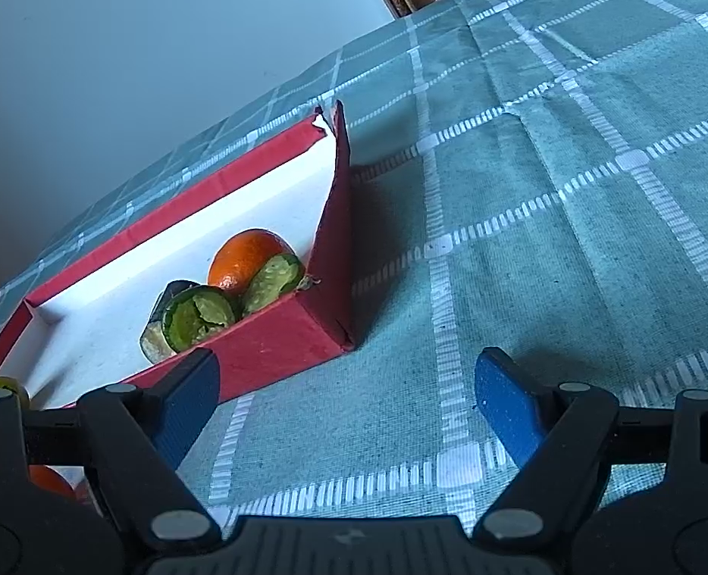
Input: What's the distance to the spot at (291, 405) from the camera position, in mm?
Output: 210 millimetres
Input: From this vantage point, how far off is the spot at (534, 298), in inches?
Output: 7.2 inches
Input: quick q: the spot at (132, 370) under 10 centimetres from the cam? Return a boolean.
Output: false
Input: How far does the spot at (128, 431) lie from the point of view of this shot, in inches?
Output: 3.1 inches
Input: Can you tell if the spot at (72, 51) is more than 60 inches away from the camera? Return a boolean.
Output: false
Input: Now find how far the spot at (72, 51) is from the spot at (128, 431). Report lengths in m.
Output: 0.951 metres
